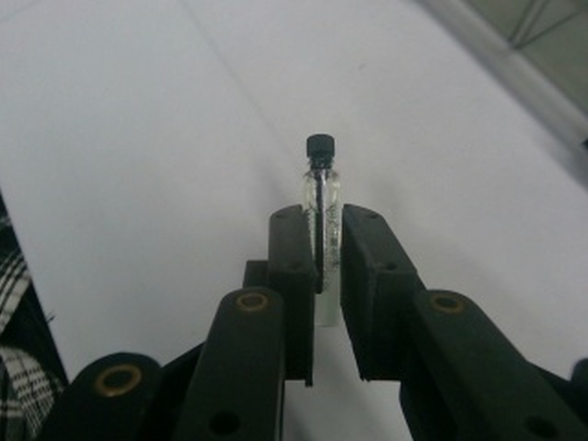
Which object has the greater depth, pixel (21,217) or pixel (339,250)?
Answer: Depth comparison of pixel (21,217) and pixel (339,250): the farther is pixel (21,217).
depth of pixel (147,305)
In inches, please.
Answer: Pixel (147,305) is at a depth of 5.6 in.
Report the depth value at pixel (390,215). In inches, please.
Answer: The picture puts pixel (390,215) at a depth of 5.6 in.
distance from camera to pixel (418,357) in inches?
Answer: In this image, the depth of pixel (418,357) is roughly 2.7 in.
Is the separation between pixel (81,267) and the camera under 3 in?
Answer: Nope
i need the depth for pixel (239,90)
In inches, please.
Answer: The distance between the lens and pixel (239,90) is 6.5 in.
